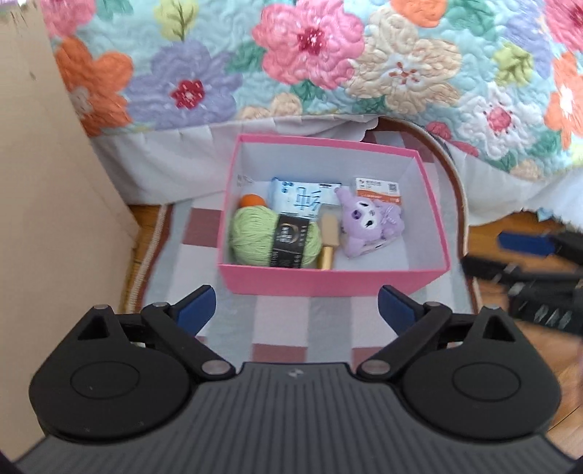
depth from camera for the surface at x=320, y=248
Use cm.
The camera sees the surface at x=320, y=248 at a depth of 36.1 centimeters.
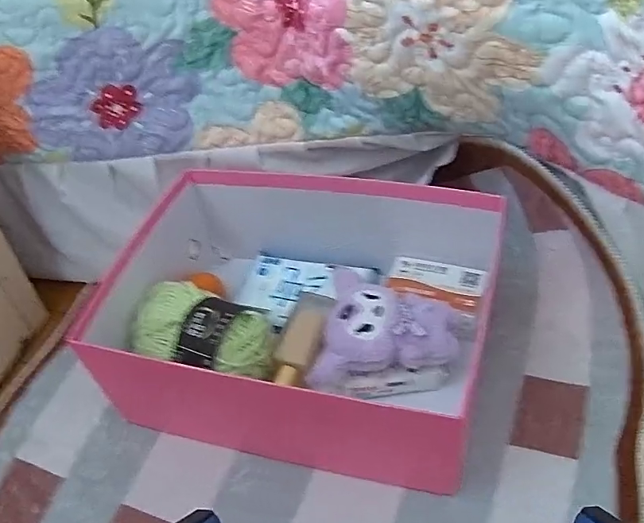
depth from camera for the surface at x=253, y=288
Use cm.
The camera sees the surface at x=253, y=288 at a depth of 52.6 centimeters.
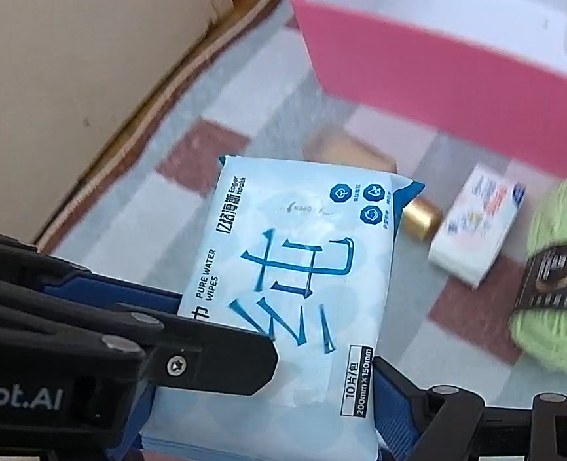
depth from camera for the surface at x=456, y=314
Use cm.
The camera sees the surface at x=456, y=314 at a depth of 30.3 centimeters.
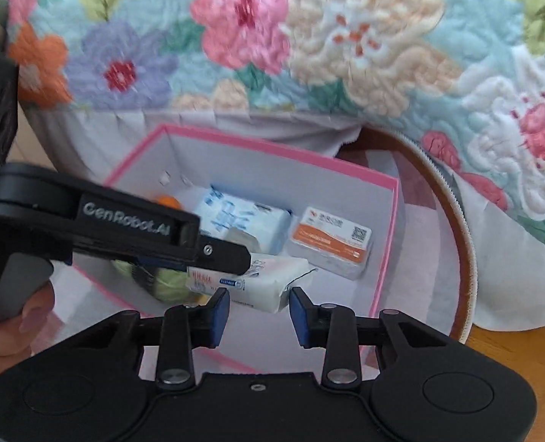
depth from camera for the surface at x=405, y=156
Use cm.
The camera sees the surface at x=405, y=156 at a depth of 26.9 centimeters.
